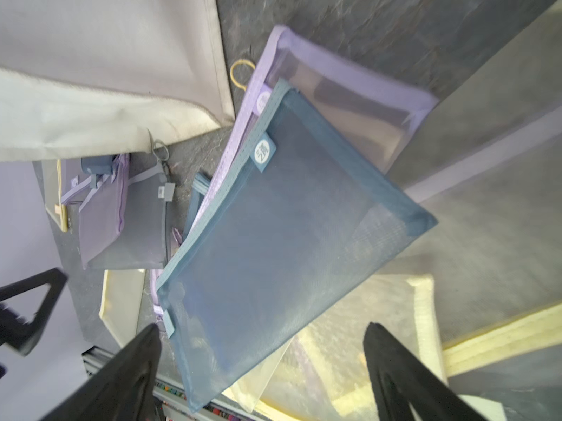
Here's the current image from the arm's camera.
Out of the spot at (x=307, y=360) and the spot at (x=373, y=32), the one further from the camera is the spot at (x=307, y=360).
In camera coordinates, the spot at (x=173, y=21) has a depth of 0.171 m.
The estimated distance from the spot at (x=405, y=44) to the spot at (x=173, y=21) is 0.163 m.
